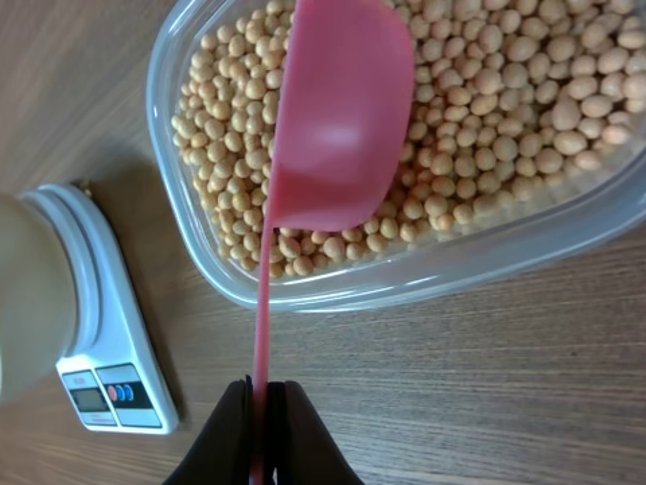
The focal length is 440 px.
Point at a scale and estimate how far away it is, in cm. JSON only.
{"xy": [111, 372], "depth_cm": 34.9}
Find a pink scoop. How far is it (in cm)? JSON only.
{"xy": [349, 62], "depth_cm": 10.5}
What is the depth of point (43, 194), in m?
0.339
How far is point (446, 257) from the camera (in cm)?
11.3
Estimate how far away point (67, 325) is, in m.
0.313
